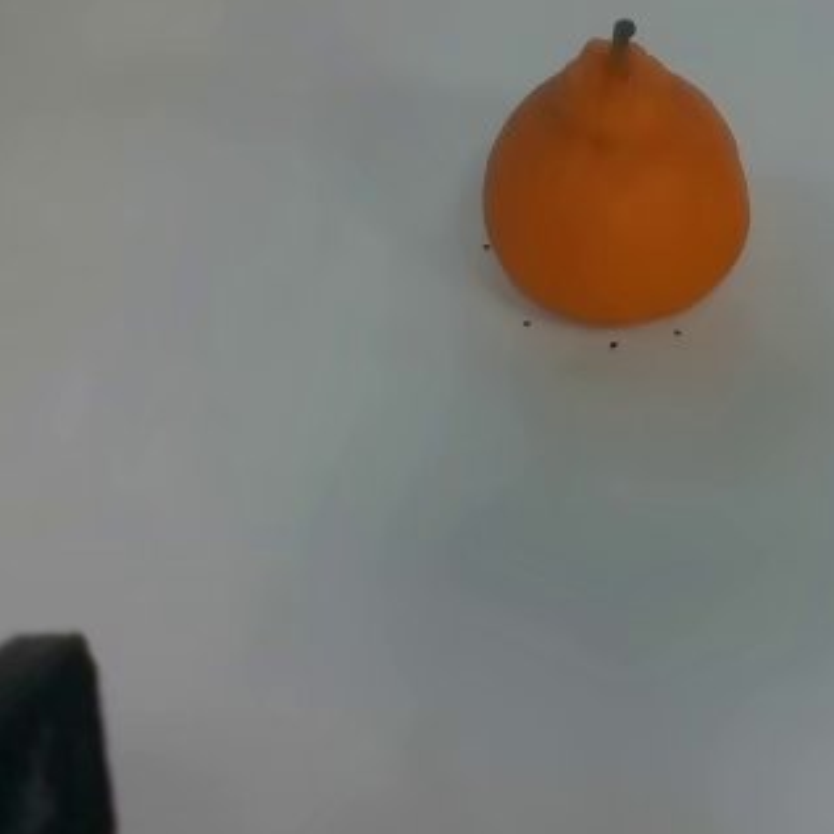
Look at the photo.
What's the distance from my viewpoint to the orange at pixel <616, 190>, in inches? 17.4 in
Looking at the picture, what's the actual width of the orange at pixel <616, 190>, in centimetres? 7.8 cm
